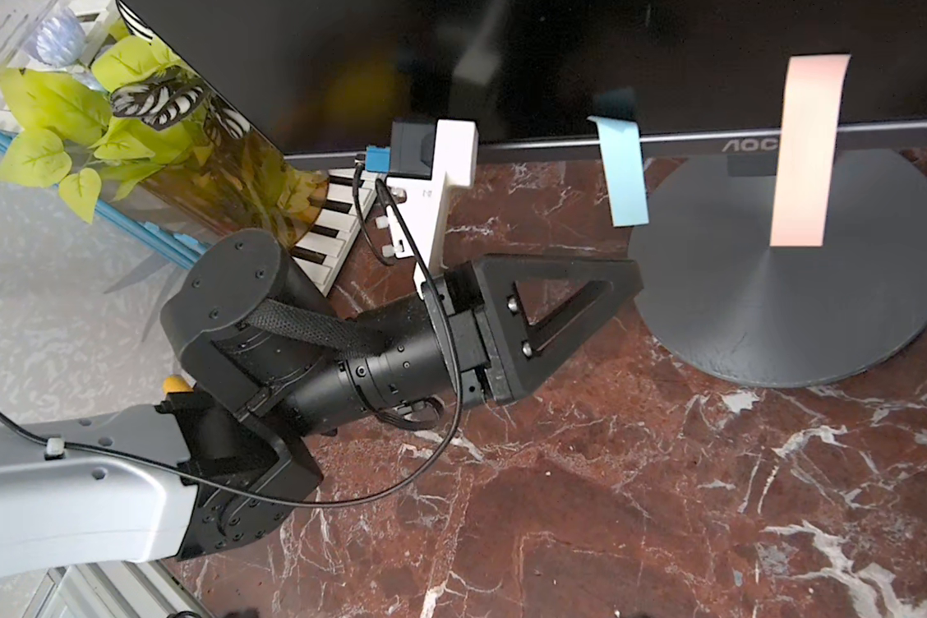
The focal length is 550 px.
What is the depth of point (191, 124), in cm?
49.8
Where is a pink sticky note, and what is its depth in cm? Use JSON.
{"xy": [814, 80], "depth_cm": 21.9}
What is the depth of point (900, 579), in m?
0.31
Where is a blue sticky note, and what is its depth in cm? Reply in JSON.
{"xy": [617, 132], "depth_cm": 28.0}
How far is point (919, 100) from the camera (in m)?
0.22
